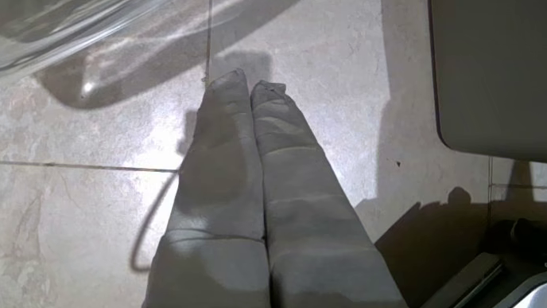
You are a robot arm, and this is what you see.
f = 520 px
Prompt: Checking: how far is the spot at pixel column 340, row 56 from my camera right now (centimeters)?
Response: 63 cm

Prompt: Checking: how far is the spot at pixel column 15, row 66 from my camera right now (centimeters)?
Response: 57 cm

Prompt: Checking: how far is the spot at pixel column 141, row 133 from my camera right now (centimeters)?
Response: 60 cm

Prompt: Checking: how far is the spot at pixel column 111, row 156 from my camera right now (centimeters)?
Response: 60 cm

Prompt: Checking: how far is the spot at pixel column 444, row 73 from my camera right now (centimeters)?
Response: 61 cm

